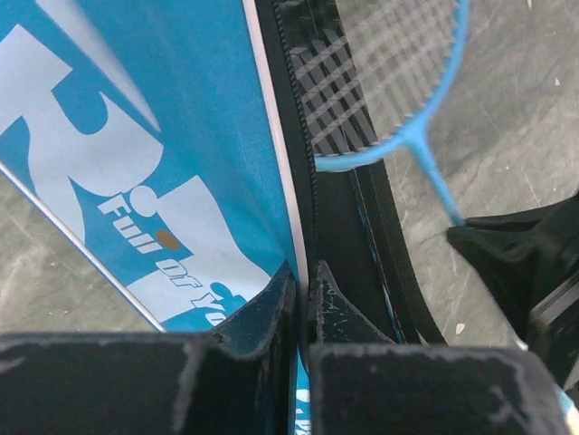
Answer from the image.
> Which one is more distant from the lens: the point at 31,117 or the point at 556,153? Use a full sentence.
Of the pair the point at 31,117 and the point at 556,153, the one farther out is the point at 556,153.
> If I'm looking through this camera, how far away is the point at 61,105? Measure in metres. Use a full sentence.
The range from the camera to the point at 61,105 is 0.196 metres.
> Give me the depth of the point at 26,162. Measure in metres. Use a full sentence.
Looking through the camera, the point at 26,162 is about 0.222 metres away.
> The point at 327,301 vs the point at 455,246, which is nearer the lens? Use a full sentence.
Comparing the point at 327,301 with the point at 455,246, the nearer to the camera is the point at 327,301.
